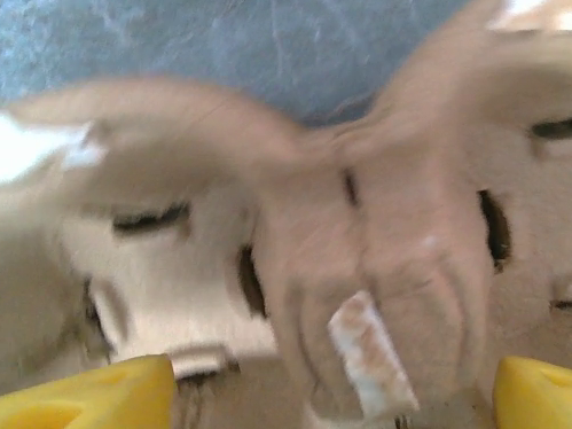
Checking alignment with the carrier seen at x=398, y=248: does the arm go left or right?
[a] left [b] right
b
